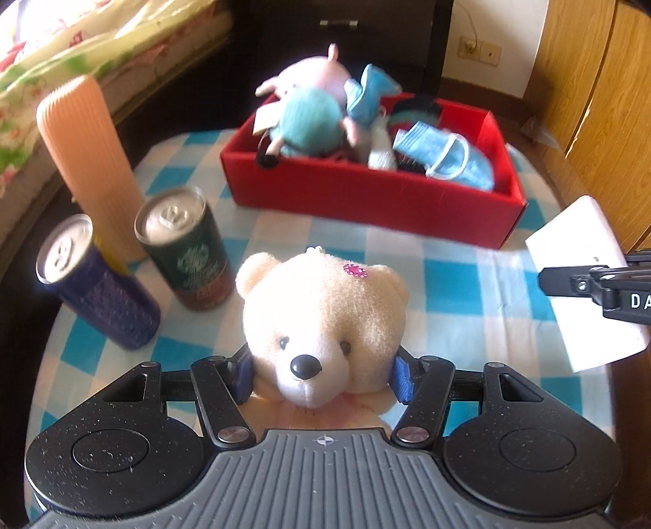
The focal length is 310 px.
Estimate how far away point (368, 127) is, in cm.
26.4
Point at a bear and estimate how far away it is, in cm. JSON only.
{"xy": [322, 326], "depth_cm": 11.0}
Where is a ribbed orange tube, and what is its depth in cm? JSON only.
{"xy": [90, 163], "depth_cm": 16.9}
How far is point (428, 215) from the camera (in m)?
0.26
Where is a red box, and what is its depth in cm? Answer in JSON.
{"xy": [366, 200], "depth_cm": 26.4}
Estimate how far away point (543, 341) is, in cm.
22.0
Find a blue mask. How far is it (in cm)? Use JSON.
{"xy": [448, 157], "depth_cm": 23.0}
